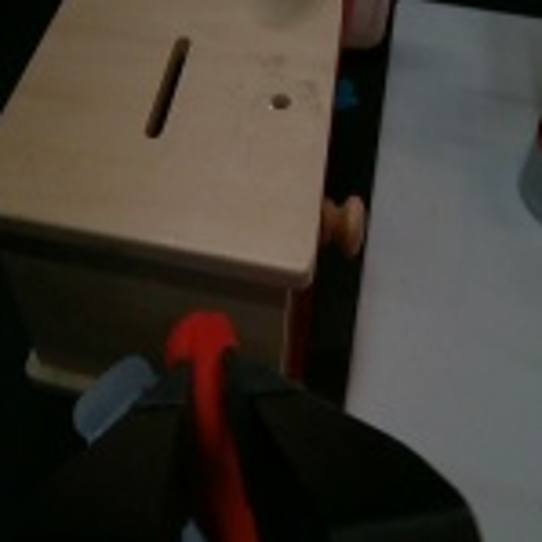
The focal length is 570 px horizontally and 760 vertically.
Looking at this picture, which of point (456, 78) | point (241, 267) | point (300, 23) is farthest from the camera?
point (456, 78)

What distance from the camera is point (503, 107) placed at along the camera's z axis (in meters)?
0.422

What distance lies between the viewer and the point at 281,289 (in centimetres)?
23.0

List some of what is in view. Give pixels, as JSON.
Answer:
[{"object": "dough ring", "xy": [216, 467]}, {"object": "bowl", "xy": [110, 405]}]

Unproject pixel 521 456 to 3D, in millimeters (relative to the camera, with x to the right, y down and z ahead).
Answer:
(121, 68, 290)

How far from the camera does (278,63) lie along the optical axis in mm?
279

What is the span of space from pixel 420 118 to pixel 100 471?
1.203ft

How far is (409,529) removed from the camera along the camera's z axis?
7.5 centimetres

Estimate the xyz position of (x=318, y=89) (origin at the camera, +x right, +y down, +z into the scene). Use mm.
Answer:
(21, -63, 270)

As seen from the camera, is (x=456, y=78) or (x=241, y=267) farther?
(x=456, y=78)

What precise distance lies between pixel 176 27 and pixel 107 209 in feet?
0.334

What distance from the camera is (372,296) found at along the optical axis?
0.334m

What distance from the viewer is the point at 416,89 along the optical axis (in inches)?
16.93

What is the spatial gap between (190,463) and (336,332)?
20.8cm

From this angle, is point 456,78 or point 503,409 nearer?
point 503,409

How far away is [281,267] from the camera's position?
218 mm

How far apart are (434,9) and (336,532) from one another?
466 mm

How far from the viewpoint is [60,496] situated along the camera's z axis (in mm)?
80
